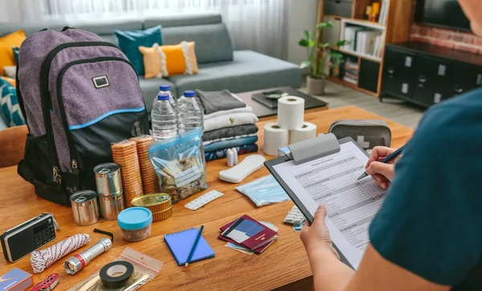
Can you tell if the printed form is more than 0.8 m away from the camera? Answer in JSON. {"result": true}
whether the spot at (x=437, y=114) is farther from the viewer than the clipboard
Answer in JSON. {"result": false}
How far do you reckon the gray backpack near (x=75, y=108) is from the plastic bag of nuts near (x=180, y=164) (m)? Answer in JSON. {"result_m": 0.28}
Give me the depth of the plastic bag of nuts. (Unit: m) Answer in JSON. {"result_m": 1.66}
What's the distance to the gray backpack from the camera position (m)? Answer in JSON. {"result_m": 1.59}
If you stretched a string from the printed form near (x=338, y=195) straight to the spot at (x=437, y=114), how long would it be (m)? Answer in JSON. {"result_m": 0.50}
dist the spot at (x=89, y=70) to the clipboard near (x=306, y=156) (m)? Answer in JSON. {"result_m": 0.55}
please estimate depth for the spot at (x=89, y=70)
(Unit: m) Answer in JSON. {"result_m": 1.63}
